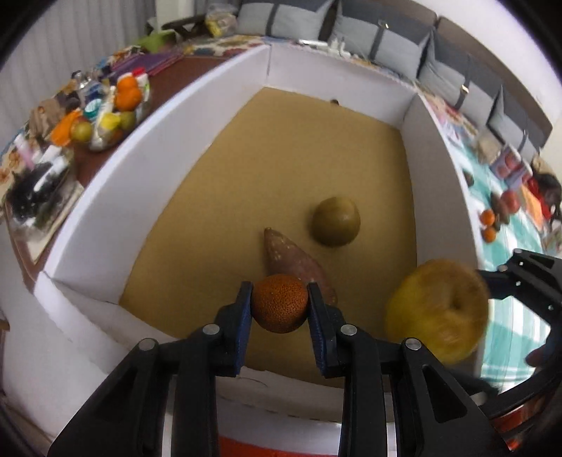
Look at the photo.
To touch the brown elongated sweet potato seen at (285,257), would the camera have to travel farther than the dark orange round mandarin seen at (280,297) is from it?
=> yes
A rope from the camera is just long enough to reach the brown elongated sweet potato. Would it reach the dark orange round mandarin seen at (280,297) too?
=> yes
